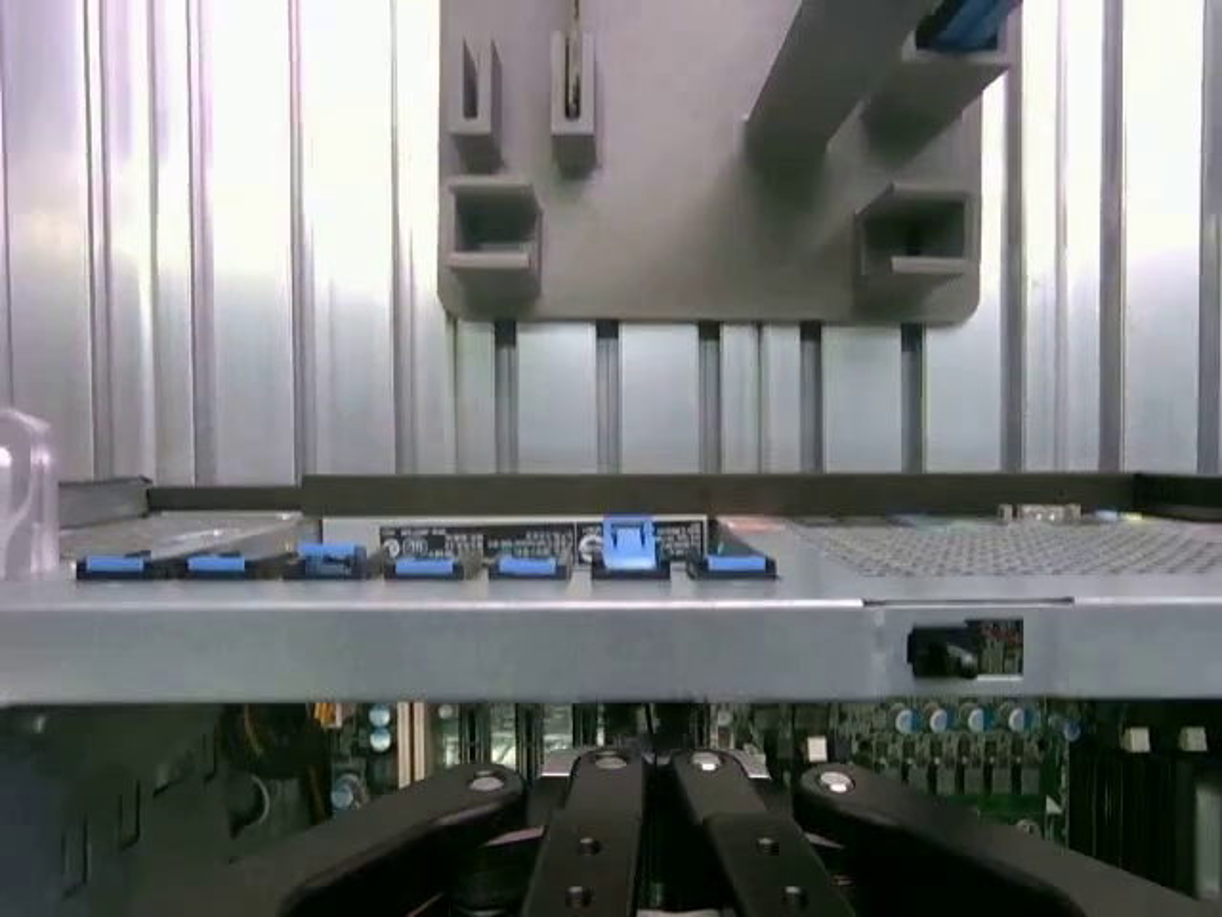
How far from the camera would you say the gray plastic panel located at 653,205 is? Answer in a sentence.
The depth is 28.8cm.

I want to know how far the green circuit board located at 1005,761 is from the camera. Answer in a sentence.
It's 27.7cm away.

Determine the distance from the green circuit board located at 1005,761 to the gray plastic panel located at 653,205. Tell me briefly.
Straight line: 24.7cm.

